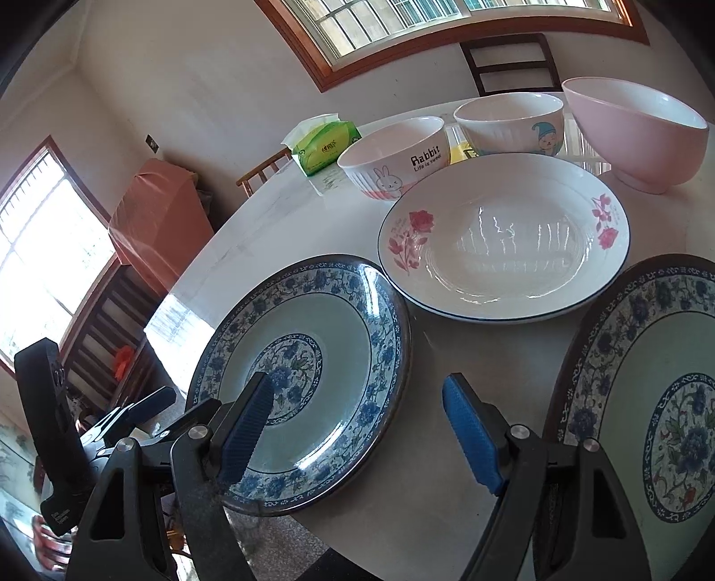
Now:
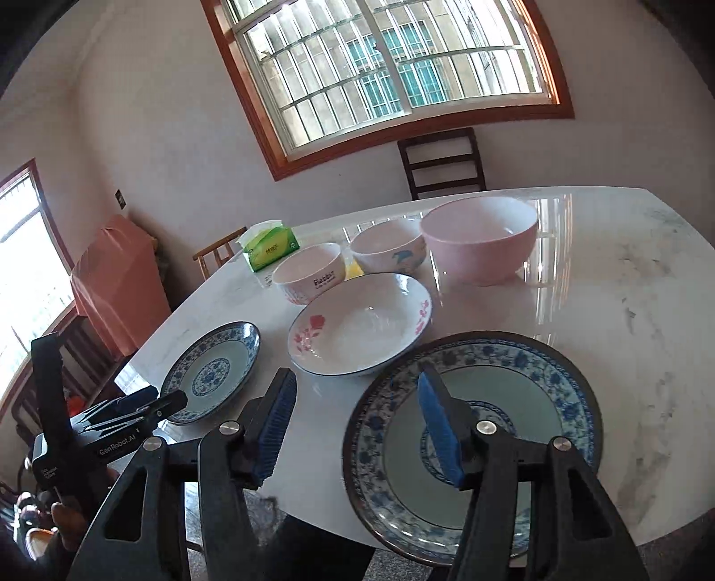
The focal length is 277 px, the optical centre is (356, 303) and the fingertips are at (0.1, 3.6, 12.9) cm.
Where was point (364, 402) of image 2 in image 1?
[568, 383]
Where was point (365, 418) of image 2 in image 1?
[569, 415]
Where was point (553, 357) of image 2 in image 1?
out of view
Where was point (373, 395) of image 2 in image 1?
[578, 365]
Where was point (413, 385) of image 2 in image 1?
[627, 342]
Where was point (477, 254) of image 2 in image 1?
[664, 139]
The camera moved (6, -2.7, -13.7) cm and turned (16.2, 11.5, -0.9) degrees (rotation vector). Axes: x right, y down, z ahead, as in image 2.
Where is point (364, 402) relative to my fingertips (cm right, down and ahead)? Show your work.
Same point in image 1: (568, 383)
Lens distortion: too large to triangulate
Depth ≈ 21.9 cm
Right of the camera ≈ 0.7 cm
Down from the camera ≈ 8.2 cm
From the fingertips = (right, down, depth) − fingertips = (0.7, 8.2, 21.9) − (0.1, 3.6, 12.9) = (0.6, 4.6, 9.0) cm
Would closing now pinch that exact spot? no
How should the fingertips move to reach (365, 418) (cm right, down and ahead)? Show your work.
Same point in image 1: (569, 415)
Lens distortion: too large to triangulate
Depth ≈ 20.9 cm
Right of the camera ≈ 0.7 cm
Down from the camera ≈ 9.2 cm
From the fingertips = (right, down, depth) − fingertips = (0.7, 9.2, 20.9) − (0.1, 3.6, 12.9) = (0.6, 5.6, 8.0) cm
Would closing now pinch that exact spot? no
